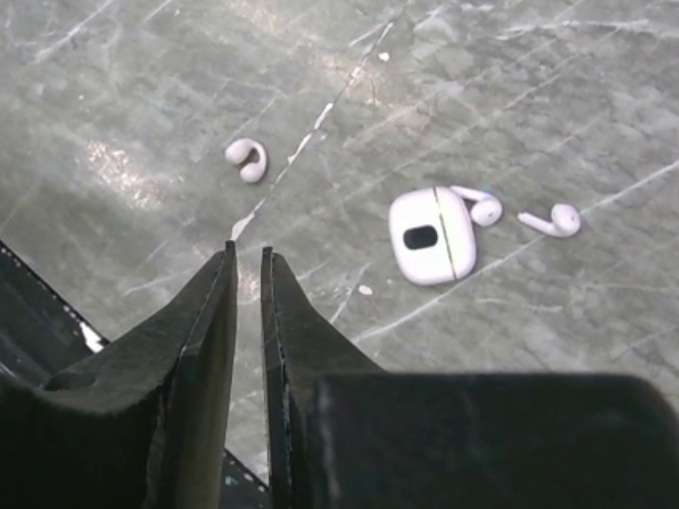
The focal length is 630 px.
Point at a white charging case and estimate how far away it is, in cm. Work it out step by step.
Pixel: (428, 220)
Endpoints: (422, 189), (443, 282)
Size in the image = sqrt((443 - 422)^2 + (282 - 189)^2) = 95 px
Physical size: about 5.3 cm
Distance from the camera = focal length * physical size / size in the image = 630 * 5.3 / 95 = 35.1 cm
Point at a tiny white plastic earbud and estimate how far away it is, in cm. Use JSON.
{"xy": [566, 223], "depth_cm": 34.2}
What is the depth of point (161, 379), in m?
0.08
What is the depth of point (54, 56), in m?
0.45
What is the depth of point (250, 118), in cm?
40.4
